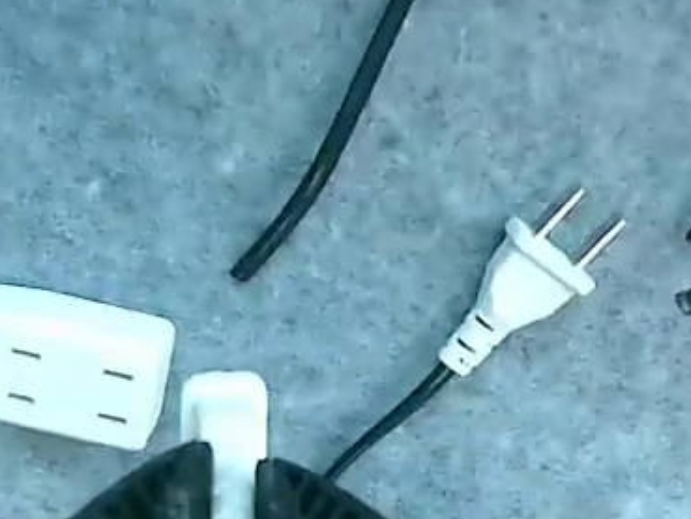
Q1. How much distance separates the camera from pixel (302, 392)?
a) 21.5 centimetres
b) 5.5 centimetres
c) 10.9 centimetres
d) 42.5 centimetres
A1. a

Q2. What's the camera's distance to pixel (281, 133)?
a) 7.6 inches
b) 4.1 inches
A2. a

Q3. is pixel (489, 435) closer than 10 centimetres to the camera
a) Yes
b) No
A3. b

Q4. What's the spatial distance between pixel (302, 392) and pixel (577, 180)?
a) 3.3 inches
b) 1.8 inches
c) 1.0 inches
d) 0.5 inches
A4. a

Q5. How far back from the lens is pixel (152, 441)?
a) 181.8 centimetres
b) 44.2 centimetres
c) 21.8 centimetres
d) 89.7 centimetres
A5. c

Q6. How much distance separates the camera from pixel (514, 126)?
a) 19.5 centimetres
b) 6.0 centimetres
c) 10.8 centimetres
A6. a

